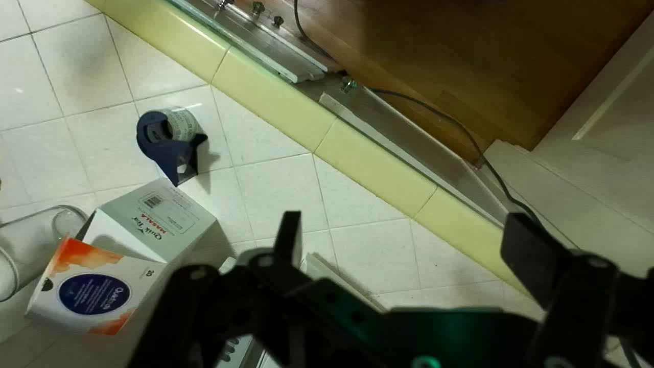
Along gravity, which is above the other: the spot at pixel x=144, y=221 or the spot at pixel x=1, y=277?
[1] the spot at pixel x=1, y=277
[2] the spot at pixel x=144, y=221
1
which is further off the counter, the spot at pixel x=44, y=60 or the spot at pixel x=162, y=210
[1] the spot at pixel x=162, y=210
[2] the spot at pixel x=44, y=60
1
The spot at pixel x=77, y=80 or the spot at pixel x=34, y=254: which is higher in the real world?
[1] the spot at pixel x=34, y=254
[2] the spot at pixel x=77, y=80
1
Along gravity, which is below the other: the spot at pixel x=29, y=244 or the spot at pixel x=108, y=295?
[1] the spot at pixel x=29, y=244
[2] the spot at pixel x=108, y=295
1
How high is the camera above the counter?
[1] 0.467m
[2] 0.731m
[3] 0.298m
1
